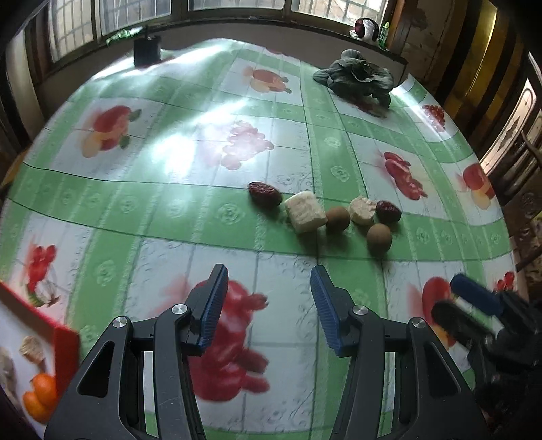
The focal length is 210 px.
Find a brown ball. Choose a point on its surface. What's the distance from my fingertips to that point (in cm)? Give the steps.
Where the fingertips would meet: pixel (267, 275), depth ≈ 13.1 cm
Brown ball: pixel (337, 216), depth ≈ 15.9 cm
Forward = object depth - fingertip depth = 15.9 - 13.1 = 2.8 cm
Right of the fingertips ≈ 5.5 cm
Down from the fingertips ≈ -3.9 cm
Total distance = sqrt(forward^2 + right^2 + down^2) = sqrt(2.8^2 + 5.5^2 + (-3.9)^2) = 7.3 cm
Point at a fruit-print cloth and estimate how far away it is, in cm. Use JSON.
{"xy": [134, 179], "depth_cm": 18.2}
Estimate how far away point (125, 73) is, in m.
0.23
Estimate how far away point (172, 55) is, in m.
0.29
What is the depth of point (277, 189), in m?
0.19
